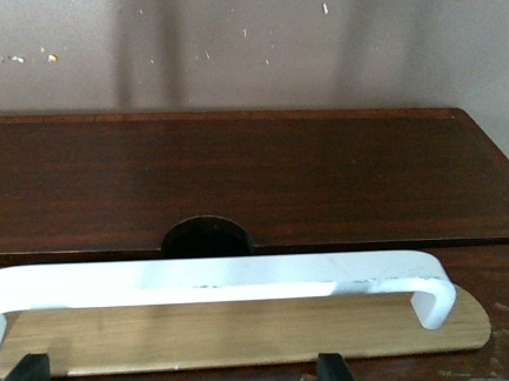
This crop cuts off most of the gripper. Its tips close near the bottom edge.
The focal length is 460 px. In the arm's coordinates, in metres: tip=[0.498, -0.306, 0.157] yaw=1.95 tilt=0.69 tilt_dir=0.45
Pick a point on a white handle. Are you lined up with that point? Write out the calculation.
White handle: at (286, 276)
Where the gripper would land if lowered vertically: (181, 374)
Error right in the image ≈ 0.035 m
Error up in the image ≈ 0.042 m
Image right, in the arm's axes = (cos(yaw), sin(yaw)) = (cos(1.95), sin(1.95)) = (-0.370, 0.929)
Image up, in the arm's axes = (-sin(yaw), cos(yaw)) = (-0.929, -0.370)
Move = error right * image right + error up * image up = 0.035 * (-0.370, 0.929) + 0.042 * (-0.929, -0.370) = (-0.052, 0.017) m
Target = tip + move = (0.498, -0.306) + (-0.052, 0.017) = (0.446, -0.289) m
Distance to move = sqrt((-0.052)^2 + 0.017^2) = 0.055 m
Lined up (within 0.02 m)? 0.055 >= 0.02, so no
